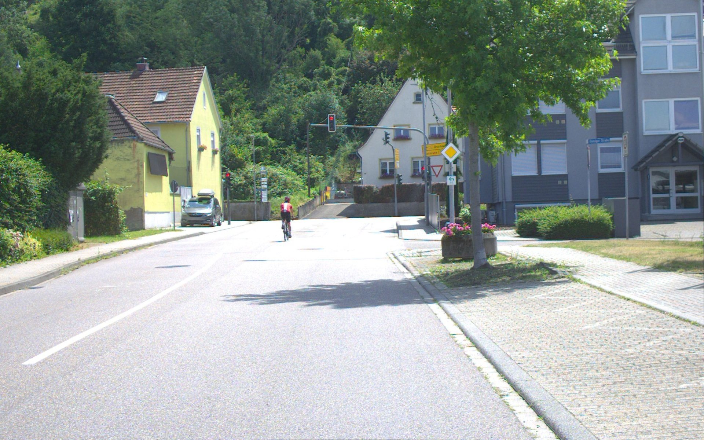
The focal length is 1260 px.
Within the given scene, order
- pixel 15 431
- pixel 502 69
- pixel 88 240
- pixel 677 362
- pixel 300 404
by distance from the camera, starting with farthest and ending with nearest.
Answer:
pixel 88 240, pixel 502 69, pixel 677 362, pixel 300 404, pixel 15 431

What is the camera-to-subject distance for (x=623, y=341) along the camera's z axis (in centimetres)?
1220

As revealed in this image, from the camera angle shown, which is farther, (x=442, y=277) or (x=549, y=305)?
(x=442, y=277)

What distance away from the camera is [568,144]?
181ft

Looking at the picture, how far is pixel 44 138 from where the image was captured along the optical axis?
39.6 metres

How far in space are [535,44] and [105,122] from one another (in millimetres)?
24022

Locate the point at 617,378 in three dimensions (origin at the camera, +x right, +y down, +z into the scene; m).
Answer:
(2.15, 1.30, 10.08)

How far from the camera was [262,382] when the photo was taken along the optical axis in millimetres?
10525

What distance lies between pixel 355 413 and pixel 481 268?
1432 cm

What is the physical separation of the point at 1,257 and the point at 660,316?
62.3ft

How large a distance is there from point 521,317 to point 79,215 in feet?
95.9

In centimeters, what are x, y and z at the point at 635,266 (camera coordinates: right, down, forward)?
(491, 86, 2155)

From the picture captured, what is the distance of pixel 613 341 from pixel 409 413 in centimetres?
398

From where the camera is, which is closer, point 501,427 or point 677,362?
point 501,427

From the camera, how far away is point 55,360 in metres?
12.0

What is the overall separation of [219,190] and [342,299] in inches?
2046

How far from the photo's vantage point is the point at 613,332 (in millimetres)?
12931

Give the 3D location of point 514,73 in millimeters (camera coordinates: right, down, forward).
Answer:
(2751, -2363, 20996)

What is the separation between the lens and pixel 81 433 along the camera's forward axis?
8.17 meters

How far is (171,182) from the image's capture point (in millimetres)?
66815

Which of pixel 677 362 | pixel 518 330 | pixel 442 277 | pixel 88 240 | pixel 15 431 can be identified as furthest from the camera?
pixel 88 240

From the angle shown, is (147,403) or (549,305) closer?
(147,403)

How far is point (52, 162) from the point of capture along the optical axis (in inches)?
1518
